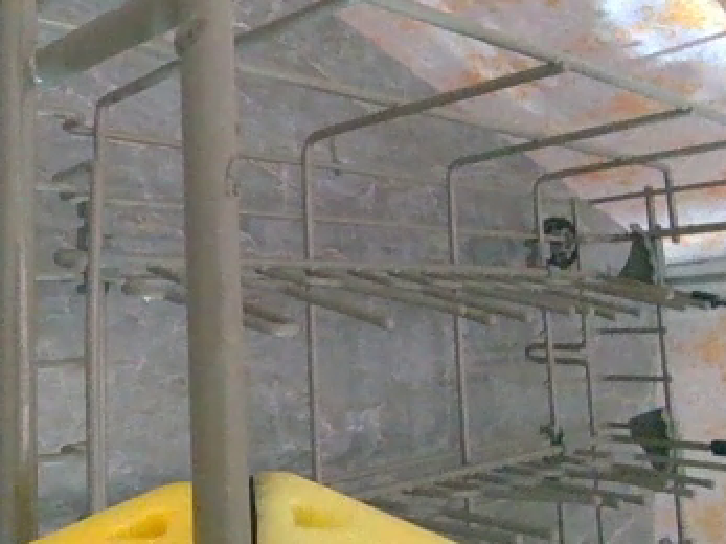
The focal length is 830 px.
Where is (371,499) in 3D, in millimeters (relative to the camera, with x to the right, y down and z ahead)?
(3, 118, 443)

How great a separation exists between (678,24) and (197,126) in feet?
1.426

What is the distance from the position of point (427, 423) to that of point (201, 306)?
42.1 cm

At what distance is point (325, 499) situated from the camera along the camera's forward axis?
0.086 m

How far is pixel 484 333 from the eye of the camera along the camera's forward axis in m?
0.534

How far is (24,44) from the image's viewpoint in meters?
0.089

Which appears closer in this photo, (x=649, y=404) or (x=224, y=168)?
(x=224, y=168)

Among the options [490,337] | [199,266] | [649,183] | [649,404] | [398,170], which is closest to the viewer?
[199,266]

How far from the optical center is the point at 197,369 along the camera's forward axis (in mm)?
73

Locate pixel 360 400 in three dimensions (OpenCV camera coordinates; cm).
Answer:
(-0.2, 6.7, 44.2)

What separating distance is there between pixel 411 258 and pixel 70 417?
23.5cm

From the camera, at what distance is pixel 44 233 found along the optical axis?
0.309m

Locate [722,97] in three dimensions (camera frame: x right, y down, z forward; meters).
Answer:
(0.210, -0.104, 0.514)

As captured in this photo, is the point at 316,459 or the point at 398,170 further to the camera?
the point at 398,170

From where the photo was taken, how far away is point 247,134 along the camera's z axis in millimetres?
399

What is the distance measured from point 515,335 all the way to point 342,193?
7.03 inches

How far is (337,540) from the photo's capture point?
0.077 meters

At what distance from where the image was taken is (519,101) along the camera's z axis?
0.537 metres

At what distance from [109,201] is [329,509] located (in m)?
0.262

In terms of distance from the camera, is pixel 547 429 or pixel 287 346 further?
pixel 547 429

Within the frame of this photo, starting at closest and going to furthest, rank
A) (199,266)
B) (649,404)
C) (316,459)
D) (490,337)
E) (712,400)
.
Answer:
1. (199,266)
2. (316,459)
3. (490,337)
4. (649,404)
5. (712,400)

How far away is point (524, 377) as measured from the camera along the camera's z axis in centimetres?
56.3

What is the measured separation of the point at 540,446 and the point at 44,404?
35.7 centimetres
